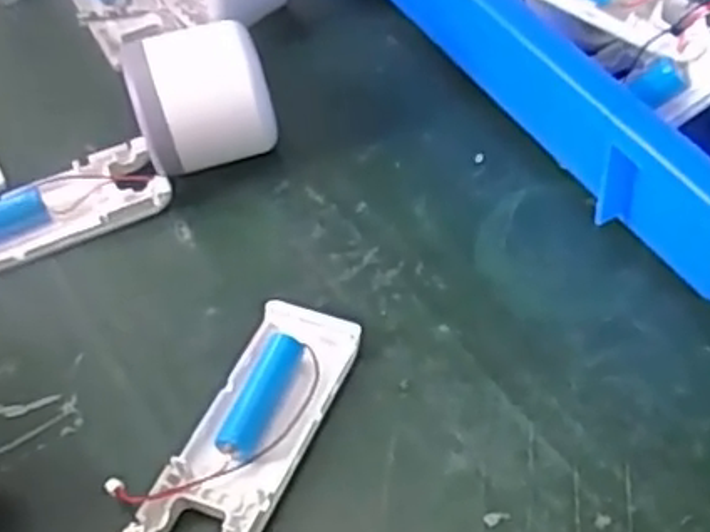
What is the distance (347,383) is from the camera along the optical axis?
360 millimetres

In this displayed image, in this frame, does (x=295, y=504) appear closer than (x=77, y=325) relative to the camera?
Yes

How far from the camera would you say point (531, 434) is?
0.339m

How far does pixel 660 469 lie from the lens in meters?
0.324

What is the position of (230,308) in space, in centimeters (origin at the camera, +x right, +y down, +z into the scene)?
(-4.9, 1.7, 38.8)

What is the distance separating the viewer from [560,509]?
320mm

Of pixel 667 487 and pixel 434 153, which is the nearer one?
pixel 667 487

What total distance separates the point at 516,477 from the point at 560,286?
0.289 feet

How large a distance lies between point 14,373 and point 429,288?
0.535 feet

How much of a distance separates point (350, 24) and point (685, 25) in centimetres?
18.2

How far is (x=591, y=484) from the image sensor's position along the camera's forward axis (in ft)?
1.063

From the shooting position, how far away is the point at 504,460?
33.5 centimetres

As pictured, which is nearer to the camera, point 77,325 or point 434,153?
point 77,325

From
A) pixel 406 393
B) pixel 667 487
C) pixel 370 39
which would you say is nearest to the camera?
pixel 667 487

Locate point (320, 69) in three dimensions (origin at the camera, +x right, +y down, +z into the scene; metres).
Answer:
(-0.016, -0.098, 0.480)

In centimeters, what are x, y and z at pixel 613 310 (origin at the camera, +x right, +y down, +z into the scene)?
(10.3, 1.8, 36.8)

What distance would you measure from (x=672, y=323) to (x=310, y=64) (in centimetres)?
22.8

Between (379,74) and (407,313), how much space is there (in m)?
0.141

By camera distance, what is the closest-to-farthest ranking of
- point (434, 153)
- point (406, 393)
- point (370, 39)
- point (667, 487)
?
point (667, 487) < point (406, 393) < point (434, 153) < point (370, 39)

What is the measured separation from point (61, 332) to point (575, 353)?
0.202m

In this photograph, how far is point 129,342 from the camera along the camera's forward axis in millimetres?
383

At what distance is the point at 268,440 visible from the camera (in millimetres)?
343

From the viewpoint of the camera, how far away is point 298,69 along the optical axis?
1.601ft
